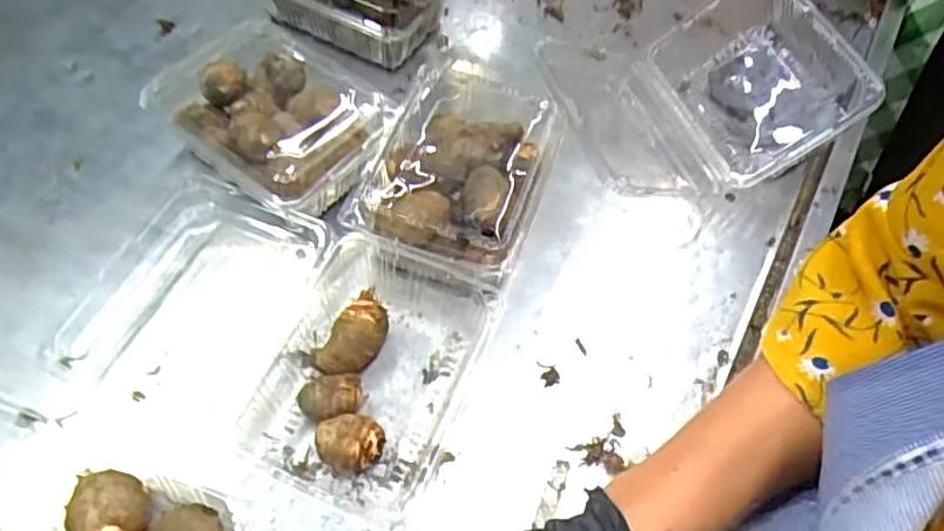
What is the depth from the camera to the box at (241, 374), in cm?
47.2
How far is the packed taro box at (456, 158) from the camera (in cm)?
53.3
